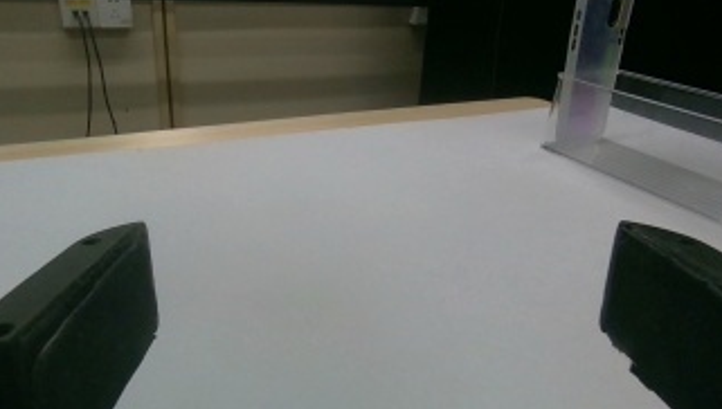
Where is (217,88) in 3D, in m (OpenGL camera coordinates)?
(-0.453, 0.363, -1.503)

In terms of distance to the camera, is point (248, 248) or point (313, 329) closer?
point (313, 329)

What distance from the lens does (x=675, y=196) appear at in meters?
0.40

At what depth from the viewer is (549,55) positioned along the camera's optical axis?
1.30m

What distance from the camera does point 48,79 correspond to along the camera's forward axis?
119.8cm

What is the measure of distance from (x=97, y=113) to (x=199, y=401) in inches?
52.97

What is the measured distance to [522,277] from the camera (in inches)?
11.30

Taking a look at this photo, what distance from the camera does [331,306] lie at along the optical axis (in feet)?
0.79

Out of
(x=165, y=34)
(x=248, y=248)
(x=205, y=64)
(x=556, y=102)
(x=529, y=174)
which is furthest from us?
(x=205, y=64)

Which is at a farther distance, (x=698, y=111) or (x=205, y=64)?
(x=205, y=64)

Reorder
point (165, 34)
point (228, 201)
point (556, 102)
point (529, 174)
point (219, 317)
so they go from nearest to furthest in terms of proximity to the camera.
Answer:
point (219, 317) → point (228, 201) → point (529, 174) → point (556, 102) → point (165, 34)

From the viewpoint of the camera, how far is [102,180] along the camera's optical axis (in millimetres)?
326

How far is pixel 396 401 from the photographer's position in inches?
7.74

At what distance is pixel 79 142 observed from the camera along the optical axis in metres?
0.43

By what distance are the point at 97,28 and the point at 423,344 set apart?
4.372ft

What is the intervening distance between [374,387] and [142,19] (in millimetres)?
1364

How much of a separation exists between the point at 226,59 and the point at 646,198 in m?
1.32

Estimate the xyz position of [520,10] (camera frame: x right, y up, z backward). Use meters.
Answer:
(0.429, 0.526, -1.352)

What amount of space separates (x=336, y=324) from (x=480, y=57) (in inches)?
54.88

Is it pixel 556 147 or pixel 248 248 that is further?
pixel 556 147

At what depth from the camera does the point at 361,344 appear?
22.1cm

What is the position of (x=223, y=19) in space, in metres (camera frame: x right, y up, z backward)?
(-0.407, 0.549, -1.419)

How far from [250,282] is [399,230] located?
108 mm
